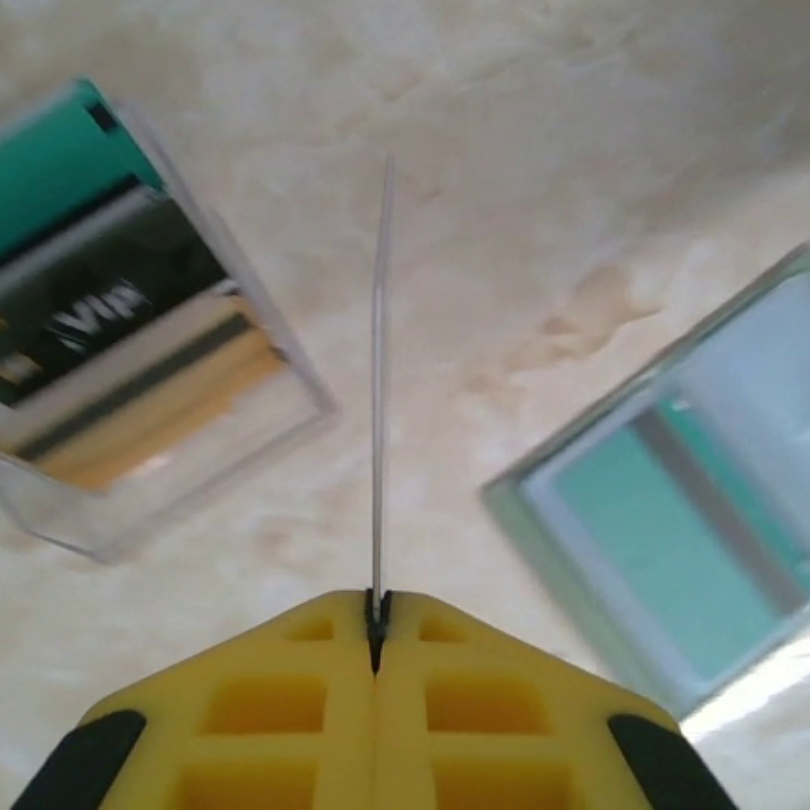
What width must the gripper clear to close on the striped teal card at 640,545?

0.060 m

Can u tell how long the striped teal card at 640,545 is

0.088 m

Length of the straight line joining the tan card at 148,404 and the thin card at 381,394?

0.085 m

